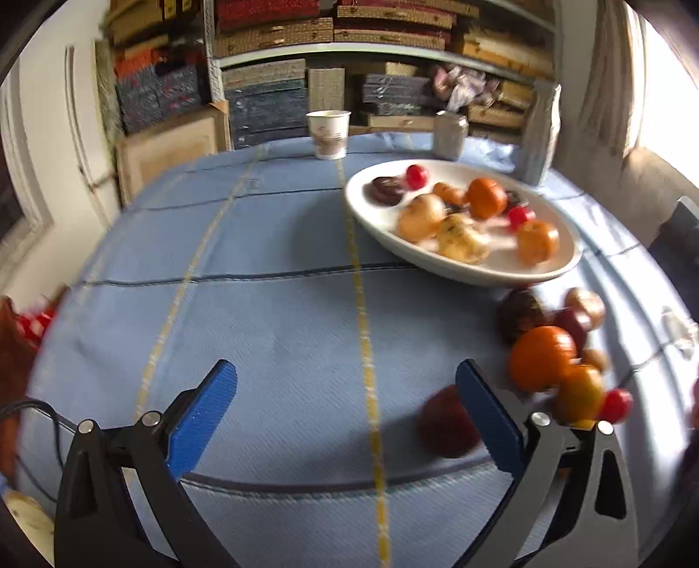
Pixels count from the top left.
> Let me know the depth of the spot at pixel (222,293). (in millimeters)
208 mm
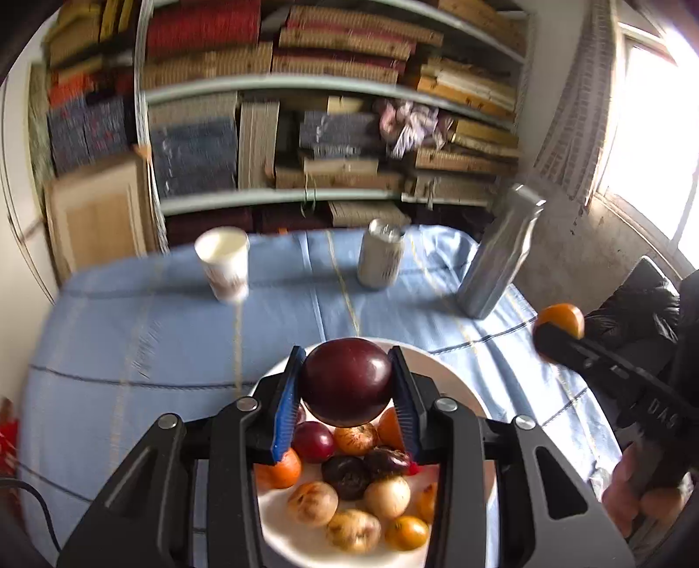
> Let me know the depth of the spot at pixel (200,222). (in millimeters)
1126 mm
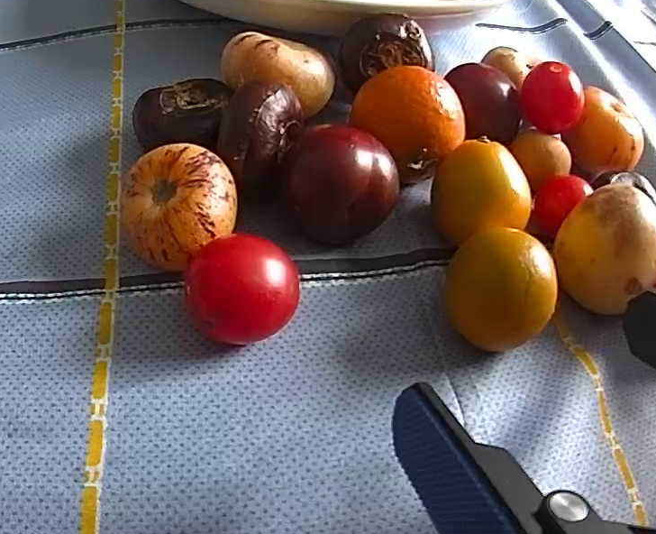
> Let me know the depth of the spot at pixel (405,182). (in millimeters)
205 mm
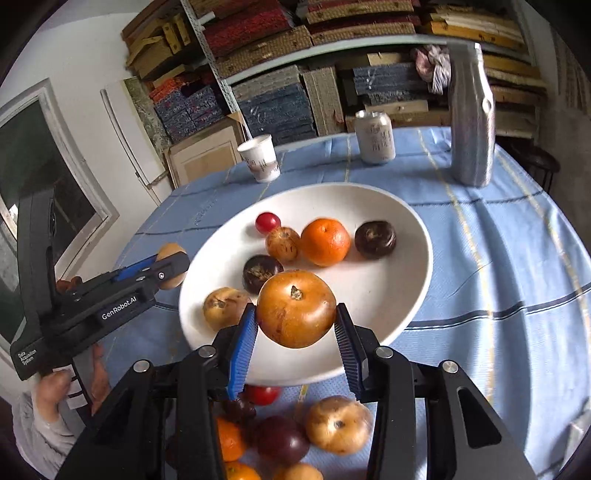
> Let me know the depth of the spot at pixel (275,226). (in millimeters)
282 mm
